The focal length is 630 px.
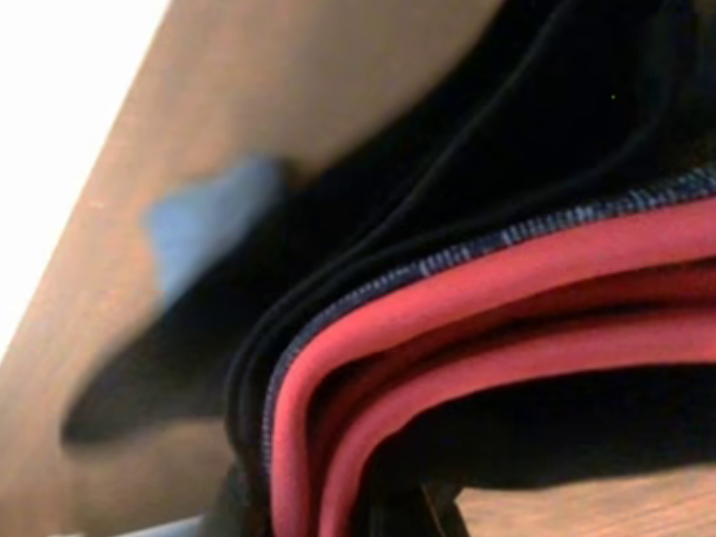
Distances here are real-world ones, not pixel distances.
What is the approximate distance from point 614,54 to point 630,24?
0.011 metres

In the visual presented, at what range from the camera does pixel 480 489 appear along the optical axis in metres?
0.300

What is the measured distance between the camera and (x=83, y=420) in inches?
23.60

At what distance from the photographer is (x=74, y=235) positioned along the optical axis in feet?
1.928

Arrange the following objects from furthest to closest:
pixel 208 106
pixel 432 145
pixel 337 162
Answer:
1. pixel 208 106
2. pixel 337 162
3. pixel 432 145

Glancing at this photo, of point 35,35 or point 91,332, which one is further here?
point 91,332

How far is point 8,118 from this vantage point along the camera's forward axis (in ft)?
1.604

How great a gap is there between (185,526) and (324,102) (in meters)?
0.289

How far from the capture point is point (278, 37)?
0.371 m

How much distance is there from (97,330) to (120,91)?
222mm

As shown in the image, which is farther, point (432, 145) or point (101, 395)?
point (101, 395)

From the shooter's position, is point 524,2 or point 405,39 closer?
point 524,2

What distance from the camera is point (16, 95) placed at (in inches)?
18.73

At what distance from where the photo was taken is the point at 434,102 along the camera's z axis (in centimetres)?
30.2

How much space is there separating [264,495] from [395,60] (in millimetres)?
273

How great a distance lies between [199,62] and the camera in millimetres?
427

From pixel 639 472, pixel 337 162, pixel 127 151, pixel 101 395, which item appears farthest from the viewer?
pixel 101 395

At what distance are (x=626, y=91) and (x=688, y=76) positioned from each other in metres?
0.019

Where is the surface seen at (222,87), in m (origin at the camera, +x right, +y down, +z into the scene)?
(-0.092, -0.122, 0.412)

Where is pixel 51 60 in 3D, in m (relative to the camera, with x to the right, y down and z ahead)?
(-0.243, -0.165, 0.466)

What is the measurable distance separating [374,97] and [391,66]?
0.058ft

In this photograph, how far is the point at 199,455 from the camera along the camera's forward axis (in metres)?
0.459

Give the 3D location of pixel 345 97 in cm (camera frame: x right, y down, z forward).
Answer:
(-0.8, -9.3, 33.9)
